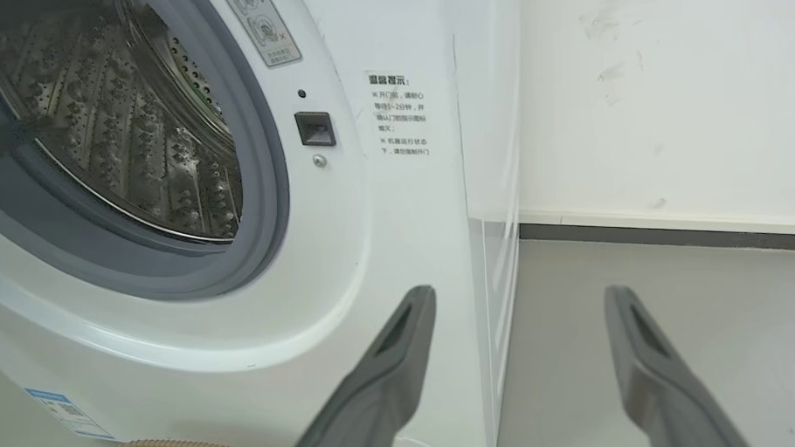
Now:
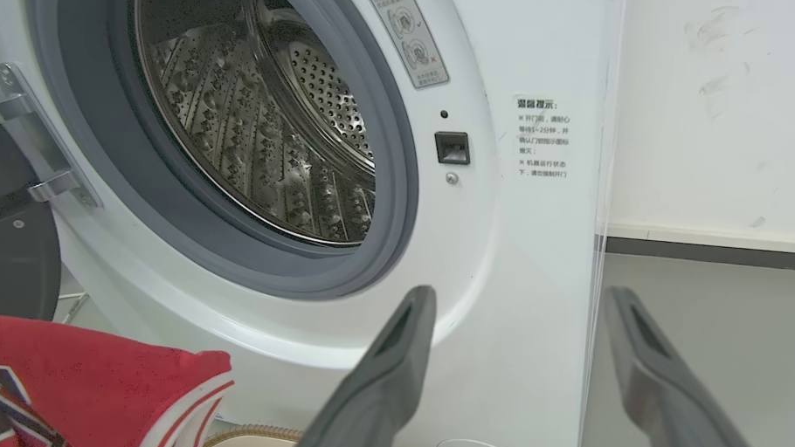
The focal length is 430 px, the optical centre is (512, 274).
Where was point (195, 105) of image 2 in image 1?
[57, 97]
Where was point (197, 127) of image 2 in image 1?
[61, 121]
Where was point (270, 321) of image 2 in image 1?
[148, 327]
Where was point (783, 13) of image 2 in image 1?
[668, 3]
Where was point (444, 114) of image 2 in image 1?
[301, 94]
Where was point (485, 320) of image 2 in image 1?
[372, 307]
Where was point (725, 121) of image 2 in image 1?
[623, 108]
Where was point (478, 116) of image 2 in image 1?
[335, 94]
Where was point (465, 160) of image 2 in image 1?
[330, 141]
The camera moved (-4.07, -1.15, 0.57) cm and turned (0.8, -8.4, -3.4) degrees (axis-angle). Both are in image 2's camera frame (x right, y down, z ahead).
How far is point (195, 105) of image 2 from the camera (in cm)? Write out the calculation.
Match in image 1: (57, 97)
Lens distortion: too large to triangulate
Depth ≈ 48.7 cm
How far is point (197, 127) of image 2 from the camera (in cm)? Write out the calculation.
Match in image 1: (61, 121)
Lens distortion: too large to triangulate
Depth ≈ 49.0 cm
